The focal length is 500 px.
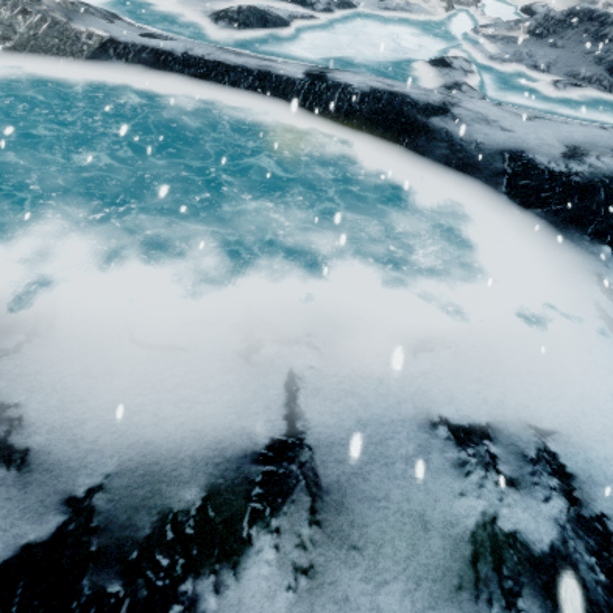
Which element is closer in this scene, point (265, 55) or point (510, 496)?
point (510, 496)

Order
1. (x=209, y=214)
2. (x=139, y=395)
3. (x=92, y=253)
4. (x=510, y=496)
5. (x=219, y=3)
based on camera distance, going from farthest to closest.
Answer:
1. (x=219, y=3)
2. (x=209, y=214)
3. (x=92, y=253)
4. (x=139, y=395)
5. (x=510, y=496)

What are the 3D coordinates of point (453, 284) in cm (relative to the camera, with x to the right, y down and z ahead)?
(166, -28, 561)

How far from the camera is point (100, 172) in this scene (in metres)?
6.28

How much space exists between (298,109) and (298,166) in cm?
149

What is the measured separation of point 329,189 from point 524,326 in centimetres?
312

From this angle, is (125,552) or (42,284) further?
(42,284)

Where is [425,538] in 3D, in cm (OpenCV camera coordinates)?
(72, 137, 324)

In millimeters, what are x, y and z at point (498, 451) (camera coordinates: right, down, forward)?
(1440, 1047, 3882)

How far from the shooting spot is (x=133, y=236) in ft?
18.0

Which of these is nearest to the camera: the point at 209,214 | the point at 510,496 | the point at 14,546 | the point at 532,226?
the point at 14,546

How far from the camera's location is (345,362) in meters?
4.38

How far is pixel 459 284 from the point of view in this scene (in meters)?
5.62

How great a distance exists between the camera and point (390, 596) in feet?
9.71

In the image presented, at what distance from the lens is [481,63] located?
12033mm

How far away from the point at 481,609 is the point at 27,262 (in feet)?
15.1

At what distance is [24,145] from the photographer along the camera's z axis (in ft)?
21.2

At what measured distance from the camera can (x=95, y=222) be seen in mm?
5558

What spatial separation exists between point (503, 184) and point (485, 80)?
6322 millimetres

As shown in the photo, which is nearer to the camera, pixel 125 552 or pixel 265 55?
pixel 125 552

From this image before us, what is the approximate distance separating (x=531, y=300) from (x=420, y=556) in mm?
3322

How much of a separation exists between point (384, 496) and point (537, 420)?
165 cm

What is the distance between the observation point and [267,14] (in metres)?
11.0
